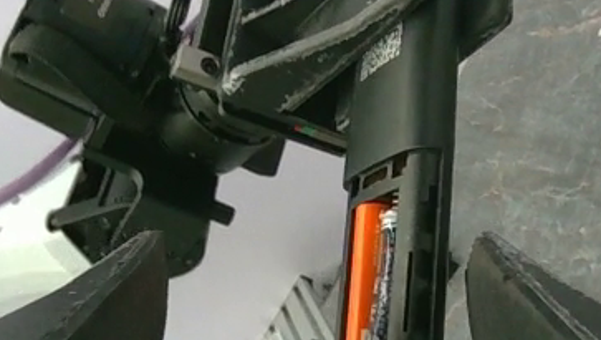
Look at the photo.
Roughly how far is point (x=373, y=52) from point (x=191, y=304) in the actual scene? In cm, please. ~72.4 centimeters
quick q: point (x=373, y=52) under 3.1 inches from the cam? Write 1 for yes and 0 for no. 0
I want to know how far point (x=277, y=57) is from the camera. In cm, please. ~20.1 centimeters
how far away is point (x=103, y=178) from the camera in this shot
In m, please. ~0.371 meters
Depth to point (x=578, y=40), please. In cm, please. ~61.3 centimeters
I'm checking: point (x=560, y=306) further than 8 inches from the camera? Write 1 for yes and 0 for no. 0
